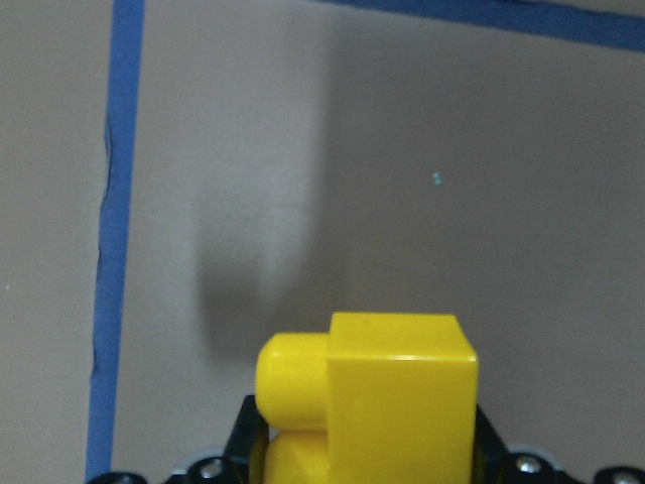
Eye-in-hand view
Q: Tell me if the point at [223, 358] is beyond 30 cm from the camera.
A: nope
Q: the depth at the point at [73, 269]? No need to be exact. Reply in plain English.
A: Seen from the camera, the point at [73, 269] lies at a depth of 18 cm.
Q: Depth reading at the point at [30, 197]? No need to be exact. Reply in plain English.
A: In camera coordinates, the point at [30, 197] has a depth of 17 cm.
Q: does the point at [124, 15] sit further than 10 cm away from the lens
A: yep
Q: What depth does the camera see the point at [260, 184] at? No need to be exact. Reply in plain English.
A: Measured from the camera, the point at [260, 184] is 17 cm away.
Q: What's the camera's distance to the point at [448, 307]? No need to be exact. Reply in plain English.
A: The depth of the point at [448, 307] is 18 cm.
Q: For this image, determine the depth of the point at [324, 39]. No need to be exact. Reply in plain English.
A: The depth of the point at [324, 39] is 16 cm.
